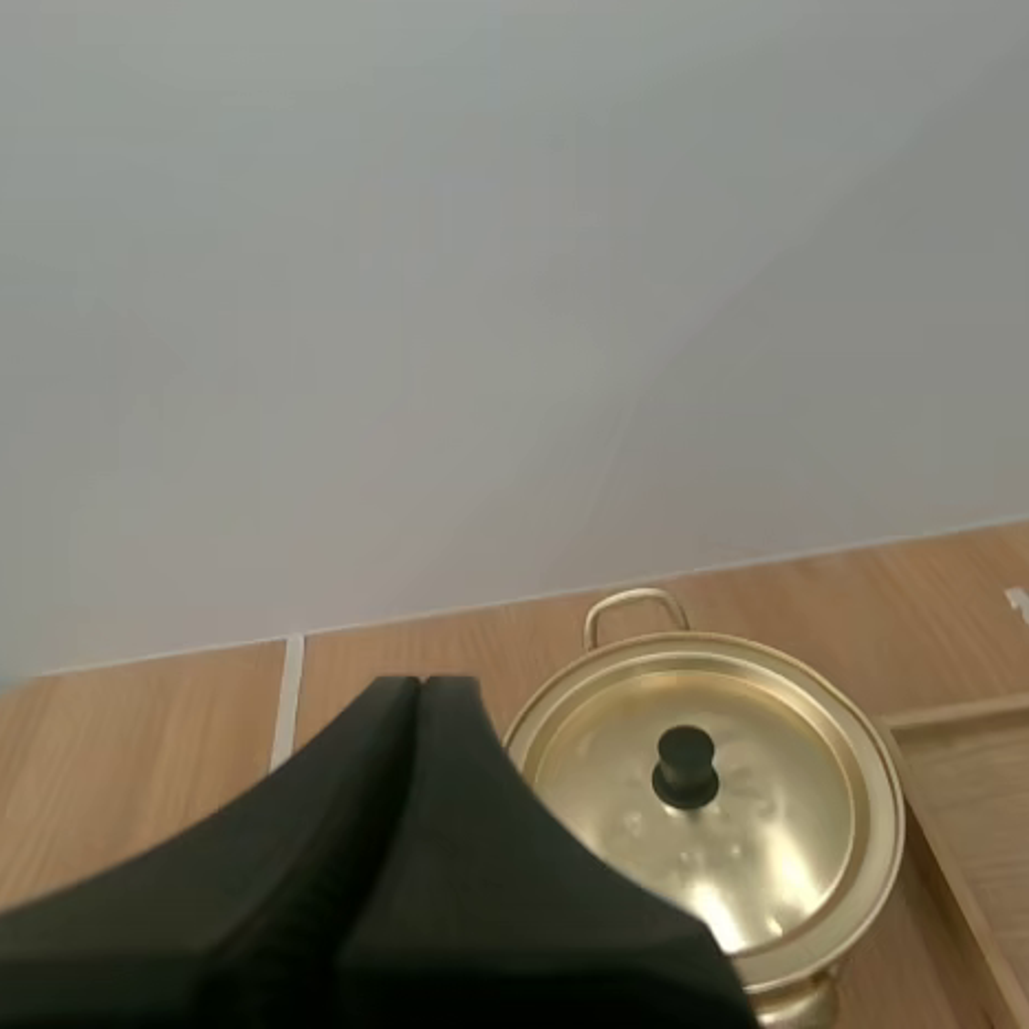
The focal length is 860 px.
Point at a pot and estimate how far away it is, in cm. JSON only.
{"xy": [710, 796], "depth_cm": 35.3}
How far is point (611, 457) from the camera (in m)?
0.51
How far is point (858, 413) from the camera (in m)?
0.50
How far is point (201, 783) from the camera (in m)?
0.49
